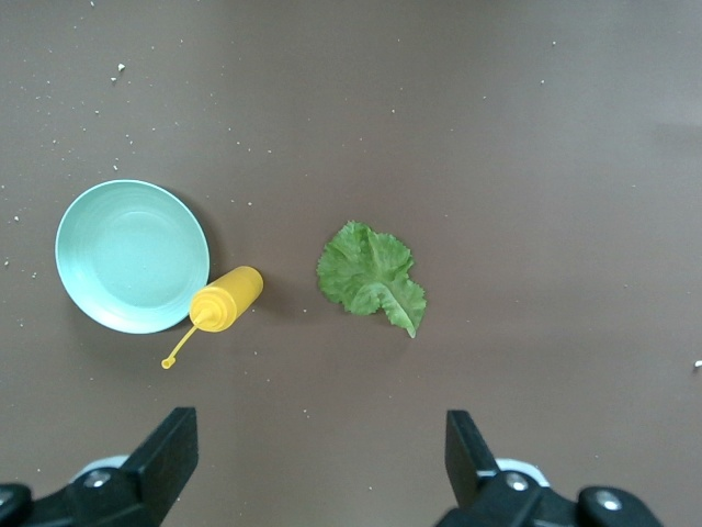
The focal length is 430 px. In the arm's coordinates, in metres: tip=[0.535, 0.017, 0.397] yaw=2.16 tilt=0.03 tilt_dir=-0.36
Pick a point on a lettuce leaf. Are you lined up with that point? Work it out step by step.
Lettuce leaf: pixel (364, 264)
Where the gripper would land: (351, 270)
Offset right in the picture ≈ 0.017 m
Offset up in the picture ≈ 0.009 m
Picture right, in the arm's axes = (cos(yaw), sin(yaw)) = (cos(2.16), sin(2.16)) = (-0.556, 0.831)
Picture up, in the arm's axes = (-sin(yaw), cos(yaw)) = (-0.831, -0.556)
Move = offset right · picture right + offset up · picture up = 0.017 · (-0.556, 0.831) + 0.009 · (-0.831, -0.556) = (-0.017, 0.009) m
Goal = tip + move = (0.535, 0.017) + (-0.017, 0.009) = (0.518, 0.026) m
Length of the move = √((-0.017)² + 0.009²) = 0.019 m
Lined up (within 0.02 m)? 0.019 < 0.02, so yes
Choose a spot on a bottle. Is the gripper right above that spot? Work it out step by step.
Bottle: pixel (221, 302)
Where the gripper would land: (351, 270)
Offset right in the picture ≈ -0.126 m
Offset up in the picture ≈ -0.010 m
Picture right, in the arm's axes = (cos(yaw), sin(yaw)) = (cos(2.16), sin(2.16)) = (-0.556, 0.831)
Picture up, in the arm's axes = (-sin(yaw), cos(yaw)) = (-0.831, -0.556)
Move = offset right · picture right + offset up · picture up = -0.126 · (-0.556, 0.831) + (-0.010) · (-0.831, -0.556) = (0.078, -0.099) m
Goal = tip + move = (0.535, 0.017) + (0.078, -0.099) = (0.613, -0.082) m
Length of the move = √(0.078² + (-0.099)²) = 0.126 m
Lined up (within 0.02 m)? 0.126 ≥ 0.02, so no
